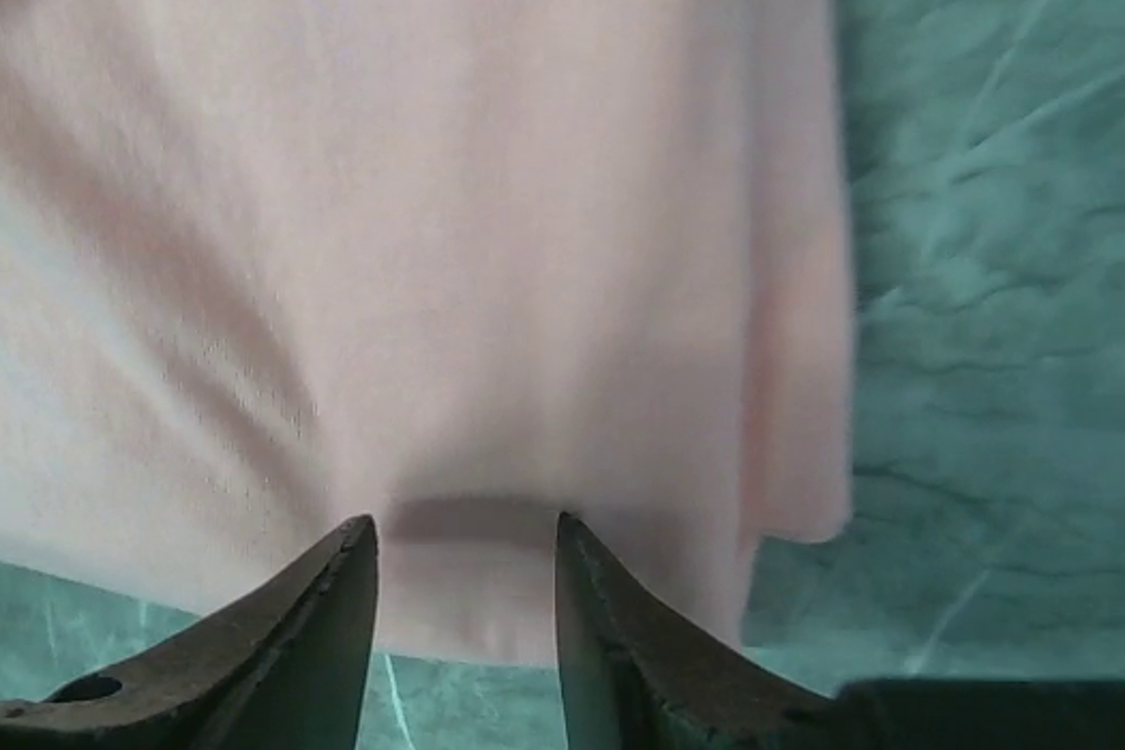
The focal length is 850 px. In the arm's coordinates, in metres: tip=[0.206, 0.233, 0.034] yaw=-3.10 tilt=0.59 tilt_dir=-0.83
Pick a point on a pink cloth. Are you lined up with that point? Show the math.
Pink cloth: at (211, 243)
Where the gripper would land: (499, 501)
Error right in the image: about -0.059 m
Error up in the image: about 0.045 m
Image right, in the arm's axes = (cos(yaw), sin(yaw)) = (cos(-3.10), sin(-3.10)) = (-0.999, -0.042)
Image up, in the arm's axes = (-sin(yaw), cos(yaw)) = (0.042, -0.999)
Move = error right * image right + error up * image up = -0.059 * (-0.999, -0.042) + 0.045 * (0.042, -0.999) = (0.061, -0.042) m
New position = tip + move = (0.206, 0.233) + (0.061, -0.042) = (0.267, 0.191) m
Distance to move = sqrt(0.061^2 + (-0.042)^2) = 0.074 m
Lined up (within 0.02 m)? 0.074 >= 0.02, so no
